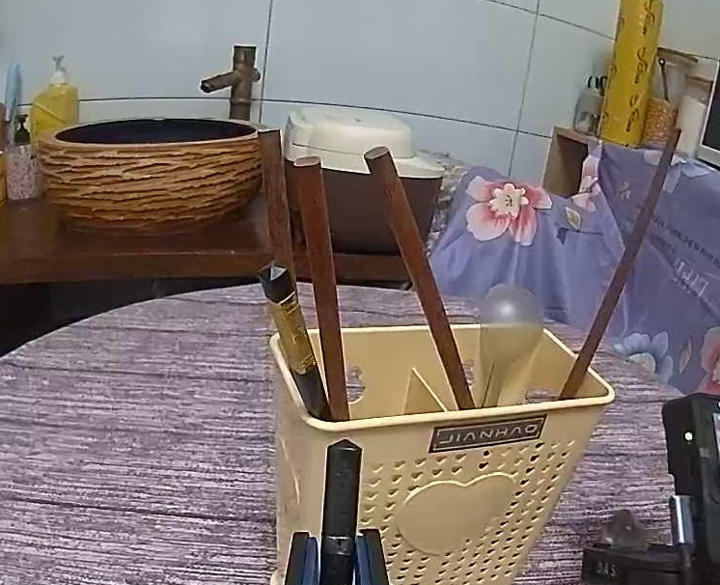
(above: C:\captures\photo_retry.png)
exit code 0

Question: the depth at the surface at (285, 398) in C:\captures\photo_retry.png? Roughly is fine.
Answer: I'd say 23 cm.

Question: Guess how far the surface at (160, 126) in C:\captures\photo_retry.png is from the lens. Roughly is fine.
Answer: I'd say 107 cm.

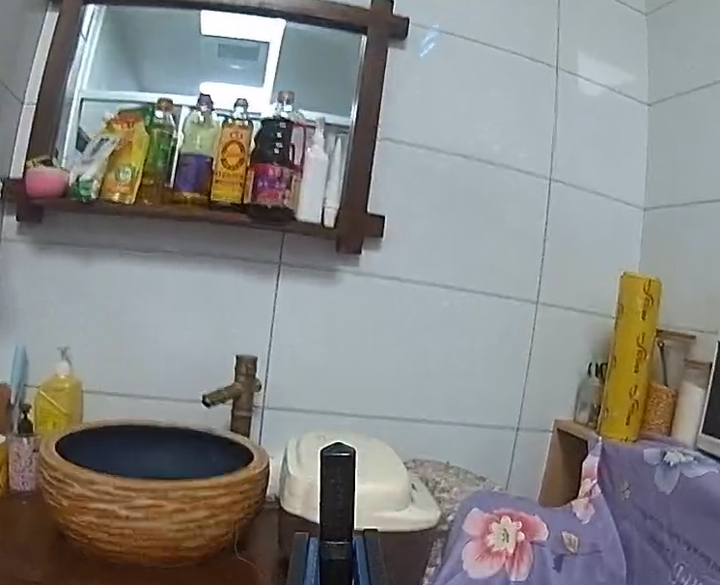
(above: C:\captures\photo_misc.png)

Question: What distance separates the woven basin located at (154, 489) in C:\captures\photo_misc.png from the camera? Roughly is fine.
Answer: 73 cm, roughly.

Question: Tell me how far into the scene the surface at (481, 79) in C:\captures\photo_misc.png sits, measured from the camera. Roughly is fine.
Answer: Depth: 131 cm.

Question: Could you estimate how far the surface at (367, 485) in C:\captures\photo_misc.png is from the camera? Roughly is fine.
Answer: It's 75 cm away.

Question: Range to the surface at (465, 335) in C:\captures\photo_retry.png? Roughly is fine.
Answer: The depth is 29 cm.

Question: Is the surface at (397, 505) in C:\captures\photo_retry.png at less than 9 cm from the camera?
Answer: nope

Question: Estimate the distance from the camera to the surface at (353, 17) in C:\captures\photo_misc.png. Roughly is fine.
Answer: That's 119 cm.

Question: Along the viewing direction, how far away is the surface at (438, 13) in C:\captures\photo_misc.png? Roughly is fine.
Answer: That's 129 cm.

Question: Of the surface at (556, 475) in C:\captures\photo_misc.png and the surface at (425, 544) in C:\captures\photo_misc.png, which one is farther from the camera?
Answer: That would be the surface at (556, 475) in C:\captures\photo_misc.png.

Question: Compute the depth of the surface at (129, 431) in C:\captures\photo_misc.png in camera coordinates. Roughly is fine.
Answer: The surface at (129, 431) in C:\captures\photo_misc.png sits about 102 cm away.

